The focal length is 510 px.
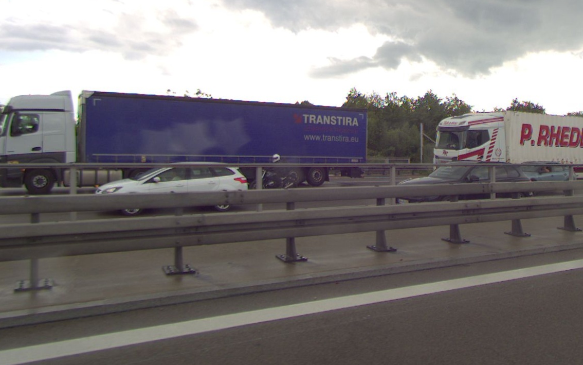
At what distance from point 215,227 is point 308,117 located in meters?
20.3

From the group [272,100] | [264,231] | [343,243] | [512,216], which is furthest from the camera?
[272,100]

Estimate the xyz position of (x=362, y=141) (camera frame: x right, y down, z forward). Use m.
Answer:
(3.87, -2.14, 27.00)

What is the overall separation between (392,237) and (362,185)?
103cm

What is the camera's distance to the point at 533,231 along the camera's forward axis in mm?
7677

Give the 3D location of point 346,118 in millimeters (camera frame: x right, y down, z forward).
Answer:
(2922, -3237, 26529)

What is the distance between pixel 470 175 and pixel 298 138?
18381 mm

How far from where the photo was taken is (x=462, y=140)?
965 inches

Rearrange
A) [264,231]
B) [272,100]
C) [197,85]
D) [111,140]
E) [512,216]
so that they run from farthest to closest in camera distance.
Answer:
[197,85] → [272,100] → [111,140] → [512,216] → [264,231]

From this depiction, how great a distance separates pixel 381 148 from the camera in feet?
143

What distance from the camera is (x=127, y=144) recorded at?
22.1 metres

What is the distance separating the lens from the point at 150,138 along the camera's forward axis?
22.5 m

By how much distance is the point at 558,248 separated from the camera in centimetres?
686

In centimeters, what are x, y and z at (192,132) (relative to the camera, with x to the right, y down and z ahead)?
(-435, -216, 2319)

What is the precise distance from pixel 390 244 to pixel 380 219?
0.46 metres

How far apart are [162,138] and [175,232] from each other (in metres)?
18.0

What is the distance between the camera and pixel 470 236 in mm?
7247

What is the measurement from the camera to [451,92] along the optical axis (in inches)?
3017

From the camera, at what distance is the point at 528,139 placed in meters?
26.1

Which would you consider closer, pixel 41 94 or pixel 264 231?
pixel 264 231

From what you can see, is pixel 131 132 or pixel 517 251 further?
pixel 131 132

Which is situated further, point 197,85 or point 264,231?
point 197,85

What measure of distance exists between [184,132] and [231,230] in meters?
18.1
